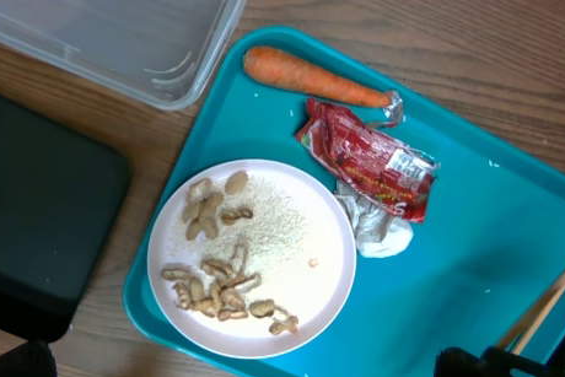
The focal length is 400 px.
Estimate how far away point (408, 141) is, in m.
0.360
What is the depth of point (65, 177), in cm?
35.4
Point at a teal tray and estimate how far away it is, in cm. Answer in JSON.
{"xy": [439, 296], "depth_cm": 39.4}
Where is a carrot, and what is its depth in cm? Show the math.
Position in the image: (278, 69)
Opposite edges: (244, 60), (389, 96)
Apparent size = sqrt((389 - 244)**2 + (96 - 60)**2) = 149 px
Real size ~ 12.6 cm
Depth = focal length * real size / apparent size = 400 * 12.6 / 149 = 33.8 cm
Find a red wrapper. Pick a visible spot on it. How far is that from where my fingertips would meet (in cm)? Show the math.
Where the fingertips would meet: pixel (241, 363), depth ~ 9.5 cm
Red wrapper: pixel (369, 159), depth ~ 34.6 cm
Forward = object depth - fingertip depth = 34.6 - 9.5 = 25.1 cm
Right of the fingertips ~ 10.8 cm
Down from the fingertips ~ -8.8 cm
Total distance = sqrt(forward**2 + right**2 + down**2) = sqrt(25.1**2 + 10.8**2 + (-8.8)**2) = 28.7 cm
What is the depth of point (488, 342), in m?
0.406
